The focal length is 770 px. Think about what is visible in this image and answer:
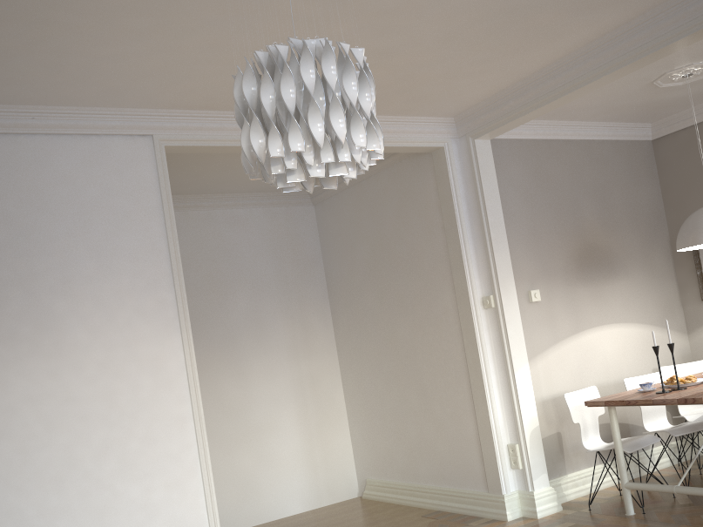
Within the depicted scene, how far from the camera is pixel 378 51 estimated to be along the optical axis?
4.00 m

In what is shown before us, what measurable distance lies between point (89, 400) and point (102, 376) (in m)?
0.14

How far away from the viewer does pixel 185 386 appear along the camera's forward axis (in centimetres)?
422

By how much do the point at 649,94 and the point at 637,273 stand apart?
4.82 ft

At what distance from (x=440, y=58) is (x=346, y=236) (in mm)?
2668

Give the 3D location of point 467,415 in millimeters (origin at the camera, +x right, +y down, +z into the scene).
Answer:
(829, 1090, 5464)

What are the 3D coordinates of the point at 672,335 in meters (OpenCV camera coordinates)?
(2.66, 0.60, 6.34)

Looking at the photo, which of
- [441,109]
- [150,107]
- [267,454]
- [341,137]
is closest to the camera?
[341,137]

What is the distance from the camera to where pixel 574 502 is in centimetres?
535

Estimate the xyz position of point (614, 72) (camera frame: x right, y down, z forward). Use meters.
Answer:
(1.48, -1.07, 4.37)

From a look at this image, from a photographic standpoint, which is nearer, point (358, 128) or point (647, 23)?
point (358, 128)

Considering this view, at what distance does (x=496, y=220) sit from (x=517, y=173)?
1.91 ft

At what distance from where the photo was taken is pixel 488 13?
3732 mm

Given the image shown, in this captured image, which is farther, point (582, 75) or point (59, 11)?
point (582, 75)

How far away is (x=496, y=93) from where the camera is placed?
16.4ft

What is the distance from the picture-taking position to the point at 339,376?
695cm

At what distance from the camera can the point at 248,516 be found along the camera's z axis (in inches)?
248

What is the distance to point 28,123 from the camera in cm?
401

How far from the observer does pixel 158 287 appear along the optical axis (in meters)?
4.25

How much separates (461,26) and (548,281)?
2.48 meters

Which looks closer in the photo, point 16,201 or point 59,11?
point 59,11

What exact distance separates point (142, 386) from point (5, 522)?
91 cm

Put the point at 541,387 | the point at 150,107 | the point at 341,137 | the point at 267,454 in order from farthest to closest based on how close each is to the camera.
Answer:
the point at 267,454
the point at 541,387
the point at 150,107
the point at 341,137
